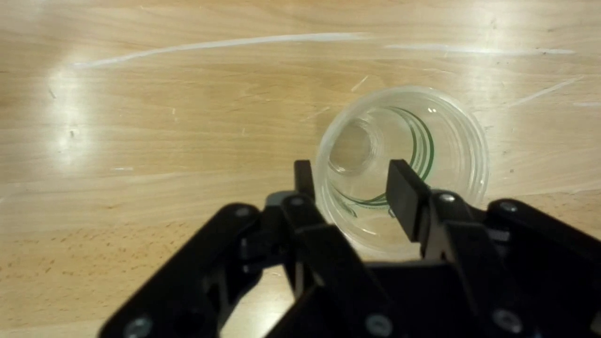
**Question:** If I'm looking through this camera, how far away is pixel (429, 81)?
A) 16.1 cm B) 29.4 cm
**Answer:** B

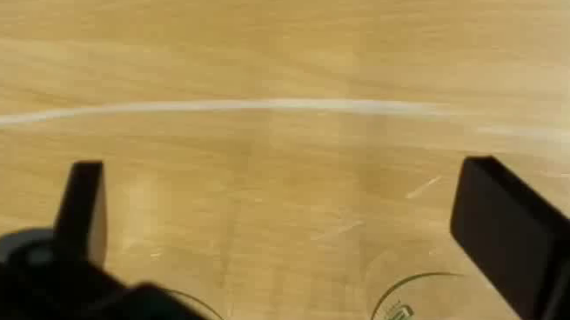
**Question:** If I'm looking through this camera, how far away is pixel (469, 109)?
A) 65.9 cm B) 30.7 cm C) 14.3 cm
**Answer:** B

